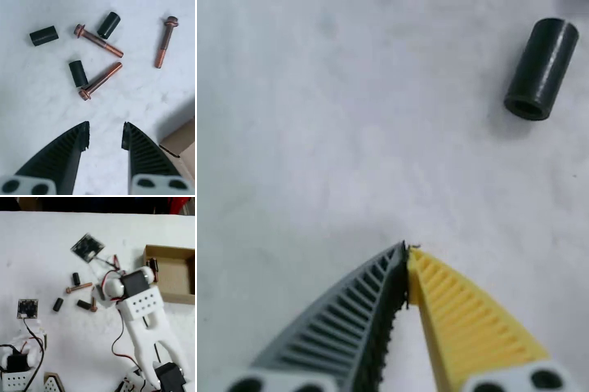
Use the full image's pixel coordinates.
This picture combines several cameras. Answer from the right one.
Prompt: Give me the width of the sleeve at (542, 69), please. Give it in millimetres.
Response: 17

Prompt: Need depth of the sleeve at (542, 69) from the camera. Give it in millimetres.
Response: 133

